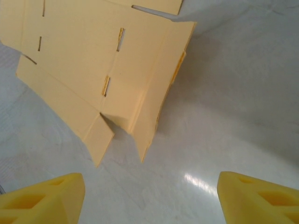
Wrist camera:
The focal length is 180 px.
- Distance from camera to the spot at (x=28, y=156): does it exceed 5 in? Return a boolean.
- true
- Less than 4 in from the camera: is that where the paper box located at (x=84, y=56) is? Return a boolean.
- false
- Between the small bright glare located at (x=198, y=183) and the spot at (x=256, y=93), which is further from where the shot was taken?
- the small bright glare located at (x=198, y=183)
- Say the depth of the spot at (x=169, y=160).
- around 5.8 in
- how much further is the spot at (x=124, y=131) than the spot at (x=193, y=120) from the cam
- around 1.6 in
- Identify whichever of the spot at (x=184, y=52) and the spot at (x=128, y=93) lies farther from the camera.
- the spot at (x=128, y=93)
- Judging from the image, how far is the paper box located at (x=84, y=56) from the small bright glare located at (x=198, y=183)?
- around 6.5 in
